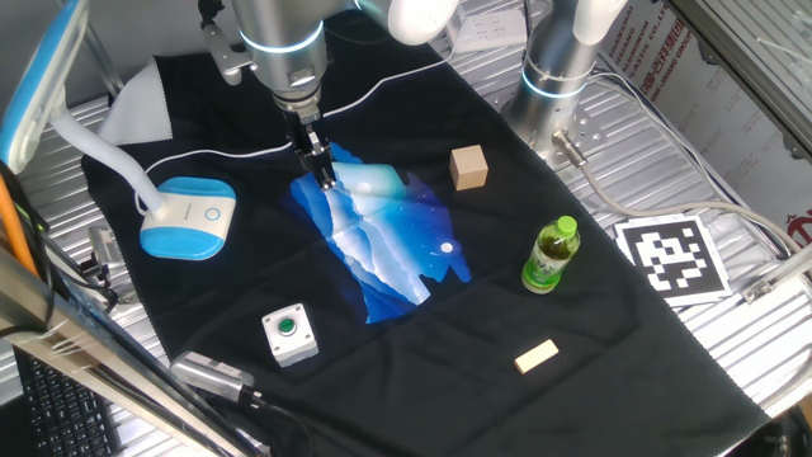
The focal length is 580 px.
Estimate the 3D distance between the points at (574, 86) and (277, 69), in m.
0.588
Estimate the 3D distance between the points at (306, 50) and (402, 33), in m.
0.134
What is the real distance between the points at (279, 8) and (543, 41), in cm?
53.4
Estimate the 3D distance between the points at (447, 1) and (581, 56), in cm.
44.0
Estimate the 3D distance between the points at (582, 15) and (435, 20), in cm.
35.9
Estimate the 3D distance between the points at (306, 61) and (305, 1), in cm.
8.6
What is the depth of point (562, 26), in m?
0.958
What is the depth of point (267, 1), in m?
0.630
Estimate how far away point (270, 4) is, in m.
0.633
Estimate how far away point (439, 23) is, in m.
0.667
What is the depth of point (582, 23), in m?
0.924
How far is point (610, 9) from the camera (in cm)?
92.2
